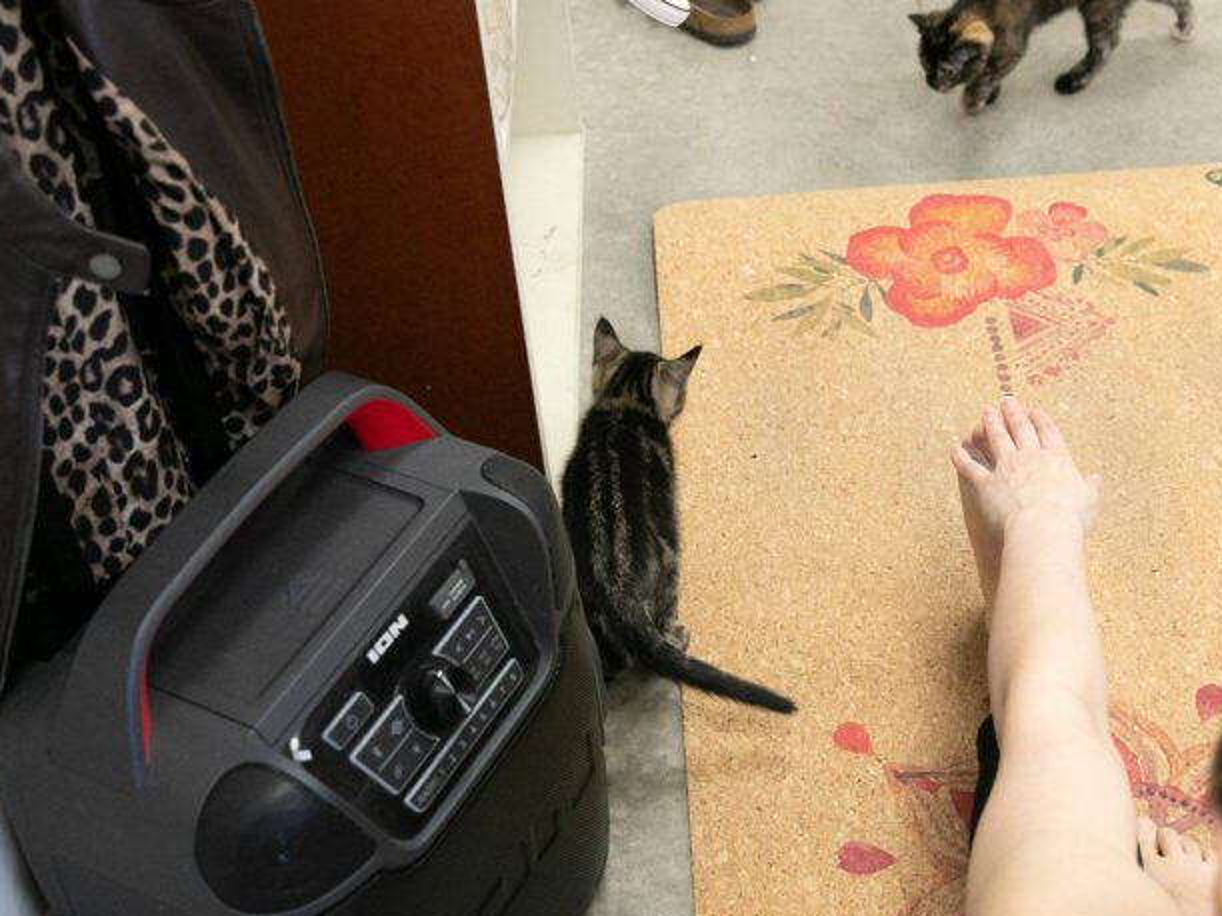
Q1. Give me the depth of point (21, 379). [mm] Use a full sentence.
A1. The z-distance from the camera to point (21, 379) is 1181 millimeters.

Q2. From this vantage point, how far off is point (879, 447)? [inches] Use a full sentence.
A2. The distance between the lens and point (879, 447) is 74.8 inches.

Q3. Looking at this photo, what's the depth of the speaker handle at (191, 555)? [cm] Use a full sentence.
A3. Seen from the camera, the speaker handle at (191, 555) lies at a depth of 120.0 centimeters.

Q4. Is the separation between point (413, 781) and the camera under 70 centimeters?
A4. No.

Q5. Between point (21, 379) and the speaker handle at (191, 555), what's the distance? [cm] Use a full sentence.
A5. distance from point (21, 379) to the speaker handle at (191, 555) is roughly 13.1 centimeters

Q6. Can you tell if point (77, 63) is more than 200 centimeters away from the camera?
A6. No.

